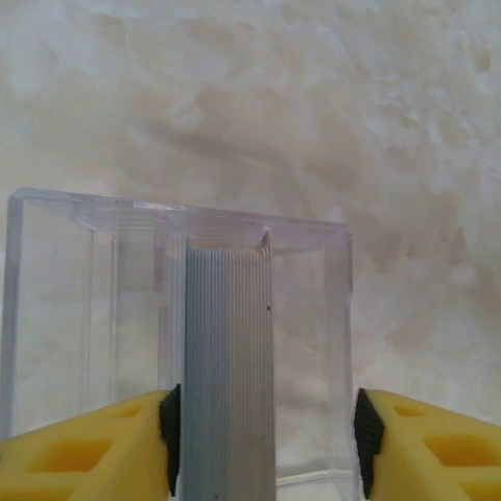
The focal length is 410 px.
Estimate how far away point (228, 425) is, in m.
0.103
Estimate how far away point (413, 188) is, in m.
0.213
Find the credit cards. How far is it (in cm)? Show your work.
Pixel: (228, 355)
Edges: (185, 370), (272, 370)
Span in the image = 272 - 185 = 87 px
Real span ~ 2.3 cm
Depth = focal length * real span / span in the image = 410 * 2.3 / 87 = 10.8 cm
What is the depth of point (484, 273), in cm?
22.3
